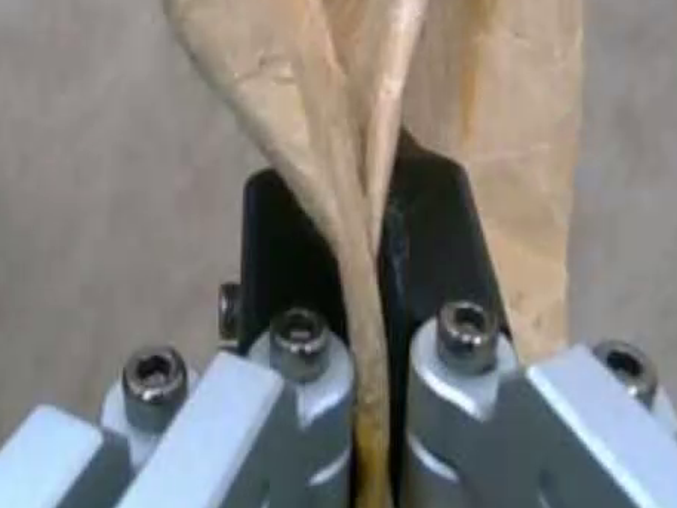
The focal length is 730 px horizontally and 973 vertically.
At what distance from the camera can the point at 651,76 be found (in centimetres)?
67.9

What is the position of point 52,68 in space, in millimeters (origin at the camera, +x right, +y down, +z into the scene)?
(-228, -110, 550)

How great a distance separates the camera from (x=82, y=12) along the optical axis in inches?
23.19

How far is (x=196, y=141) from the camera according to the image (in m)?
0.542

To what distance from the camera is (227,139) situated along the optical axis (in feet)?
1.789

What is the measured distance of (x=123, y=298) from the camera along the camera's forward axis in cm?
46.5

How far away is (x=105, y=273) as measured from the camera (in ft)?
1.544

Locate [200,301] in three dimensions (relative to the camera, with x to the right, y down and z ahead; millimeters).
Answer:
(-91, 23, 472)

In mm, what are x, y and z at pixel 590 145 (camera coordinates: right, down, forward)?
(206, -69, 615)

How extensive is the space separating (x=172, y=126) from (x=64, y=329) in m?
0.154

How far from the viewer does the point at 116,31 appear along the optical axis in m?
0.584

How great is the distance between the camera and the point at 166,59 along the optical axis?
0.577m

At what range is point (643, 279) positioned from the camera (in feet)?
1.820
